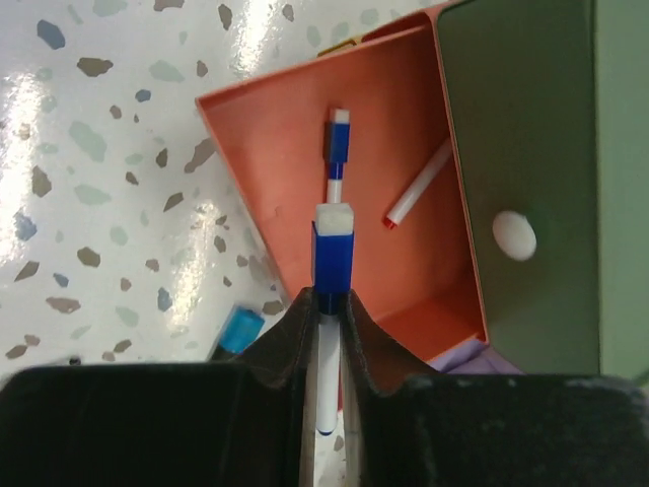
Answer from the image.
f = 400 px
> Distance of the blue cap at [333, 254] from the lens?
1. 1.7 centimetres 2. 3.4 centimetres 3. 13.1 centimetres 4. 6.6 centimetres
3
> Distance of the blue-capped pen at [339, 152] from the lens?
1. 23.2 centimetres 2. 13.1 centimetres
1
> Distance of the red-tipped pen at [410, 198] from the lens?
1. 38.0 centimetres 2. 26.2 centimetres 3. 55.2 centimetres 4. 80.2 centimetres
2
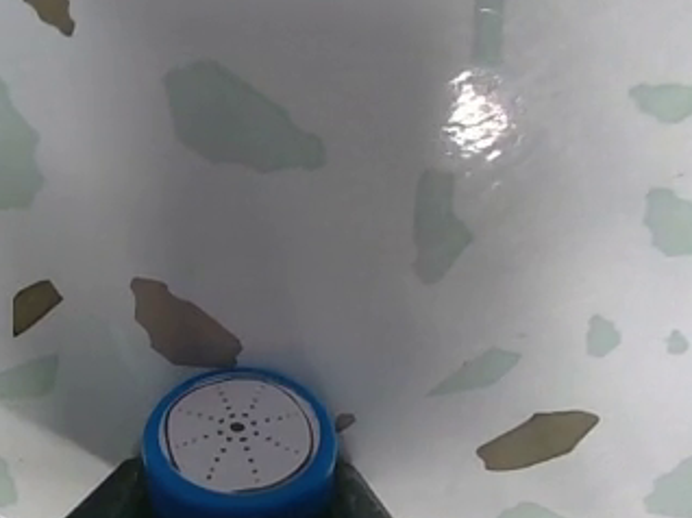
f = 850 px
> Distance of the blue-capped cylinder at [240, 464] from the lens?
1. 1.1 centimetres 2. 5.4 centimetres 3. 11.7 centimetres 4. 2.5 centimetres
3
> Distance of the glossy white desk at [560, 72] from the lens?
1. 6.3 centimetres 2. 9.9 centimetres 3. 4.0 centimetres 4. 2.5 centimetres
2
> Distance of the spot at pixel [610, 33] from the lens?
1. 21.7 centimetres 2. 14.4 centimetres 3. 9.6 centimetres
3
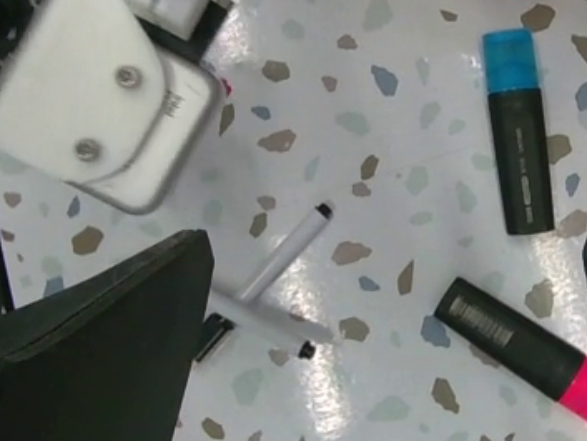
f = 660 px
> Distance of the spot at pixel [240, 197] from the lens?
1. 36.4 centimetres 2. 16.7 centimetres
1
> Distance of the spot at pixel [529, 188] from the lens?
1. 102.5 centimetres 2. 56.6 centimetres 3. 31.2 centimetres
3
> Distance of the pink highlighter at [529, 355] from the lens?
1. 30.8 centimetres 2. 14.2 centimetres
1
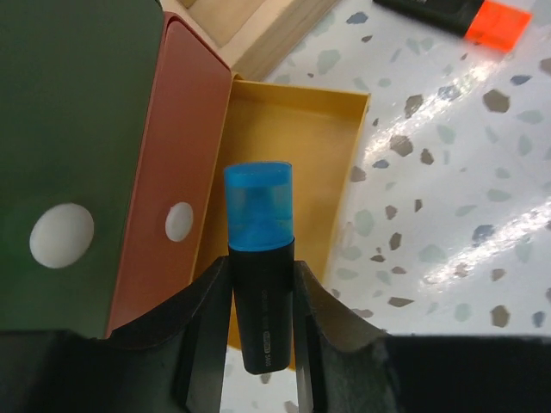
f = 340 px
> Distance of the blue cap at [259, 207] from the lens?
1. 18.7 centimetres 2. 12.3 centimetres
2
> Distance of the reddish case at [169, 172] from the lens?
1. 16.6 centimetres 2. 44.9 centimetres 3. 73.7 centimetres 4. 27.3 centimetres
1
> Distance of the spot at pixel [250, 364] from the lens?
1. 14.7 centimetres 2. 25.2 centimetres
1
